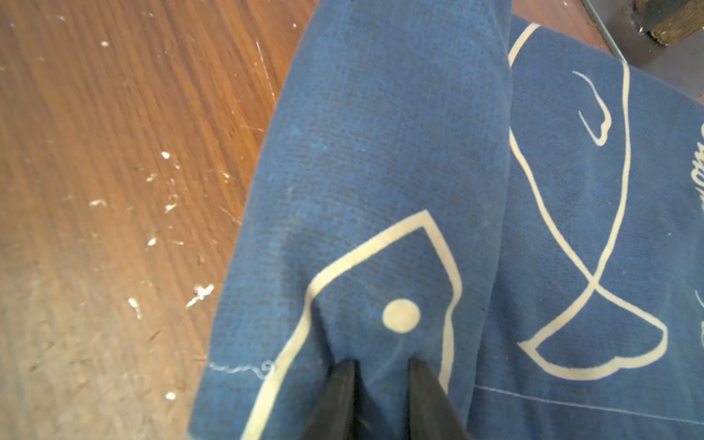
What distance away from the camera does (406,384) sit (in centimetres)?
7.8

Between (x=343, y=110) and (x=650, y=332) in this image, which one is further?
(x=650, y=332)

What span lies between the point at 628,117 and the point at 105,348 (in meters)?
0.307

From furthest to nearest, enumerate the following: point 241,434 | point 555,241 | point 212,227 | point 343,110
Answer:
point 555,241 → point 212,227 → point 343,110 → point 241,434

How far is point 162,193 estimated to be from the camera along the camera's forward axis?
0.391ft

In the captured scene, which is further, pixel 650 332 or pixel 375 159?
pixel 650 332

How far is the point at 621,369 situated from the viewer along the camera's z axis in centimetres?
13.2

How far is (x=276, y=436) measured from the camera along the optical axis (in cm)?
7.2

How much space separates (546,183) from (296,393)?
155 millimetres

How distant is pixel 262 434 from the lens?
7.2 centimetres

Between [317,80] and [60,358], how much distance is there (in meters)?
0.125

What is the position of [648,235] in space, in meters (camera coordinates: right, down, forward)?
(0.175, 0.009, 0.159)

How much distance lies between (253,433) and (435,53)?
0.128 meters

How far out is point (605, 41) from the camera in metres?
0.226

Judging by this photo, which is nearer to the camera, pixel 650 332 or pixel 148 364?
pixel 148 364

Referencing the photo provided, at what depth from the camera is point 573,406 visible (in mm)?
123

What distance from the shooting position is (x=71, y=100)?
0.393 feet

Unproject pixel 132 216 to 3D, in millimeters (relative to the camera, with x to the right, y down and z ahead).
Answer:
(-88, -1, 114)

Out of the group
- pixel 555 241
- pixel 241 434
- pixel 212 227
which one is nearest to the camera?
pixel 241 434

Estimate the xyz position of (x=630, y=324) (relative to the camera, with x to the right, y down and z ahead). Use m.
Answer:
(0.145, 0.050, 0.140)

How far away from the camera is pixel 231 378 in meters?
0.076

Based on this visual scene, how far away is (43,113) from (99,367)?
0.096 metres

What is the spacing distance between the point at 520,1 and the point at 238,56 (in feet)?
0.719
